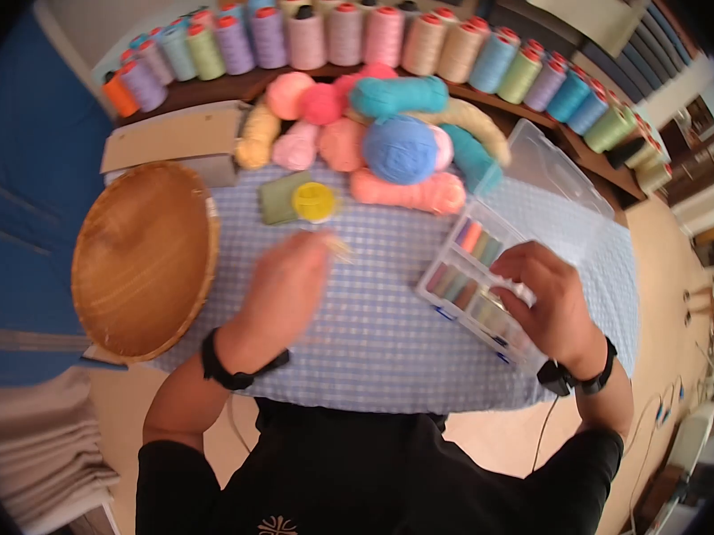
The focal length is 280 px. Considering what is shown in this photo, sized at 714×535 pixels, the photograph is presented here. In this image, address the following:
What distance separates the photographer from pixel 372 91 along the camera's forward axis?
0.893 ft

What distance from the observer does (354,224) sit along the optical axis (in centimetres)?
39.0

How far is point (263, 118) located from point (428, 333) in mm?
406

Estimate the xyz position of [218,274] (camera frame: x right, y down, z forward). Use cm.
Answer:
(-19.9, 1.0, 36.0)

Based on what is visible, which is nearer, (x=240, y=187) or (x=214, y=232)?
(x=214, y=232)

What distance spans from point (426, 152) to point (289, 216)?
8.03 inches

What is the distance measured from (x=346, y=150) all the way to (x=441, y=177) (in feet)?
0.44

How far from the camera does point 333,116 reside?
33.8 cm

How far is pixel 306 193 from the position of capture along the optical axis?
380mm

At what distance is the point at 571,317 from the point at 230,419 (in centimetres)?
47.2

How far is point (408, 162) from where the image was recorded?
28.8 centimetres

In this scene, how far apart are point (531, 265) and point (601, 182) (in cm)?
45.1

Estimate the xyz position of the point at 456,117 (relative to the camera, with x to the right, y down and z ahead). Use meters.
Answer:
(0.151, -0.229, 0.352)

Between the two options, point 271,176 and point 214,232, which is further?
point 271,176

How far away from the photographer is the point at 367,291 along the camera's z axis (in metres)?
0.37

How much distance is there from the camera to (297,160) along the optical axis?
0.37 meters

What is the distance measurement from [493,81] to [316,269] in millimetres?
395

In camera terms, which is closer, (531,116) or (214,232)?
(214,232)

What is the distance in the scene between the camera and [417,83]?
11.50 inches

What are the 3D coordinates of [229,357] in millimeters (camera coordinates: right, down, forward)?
(-121, 85, 230)

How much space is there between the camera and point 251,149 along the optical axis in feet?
1.17
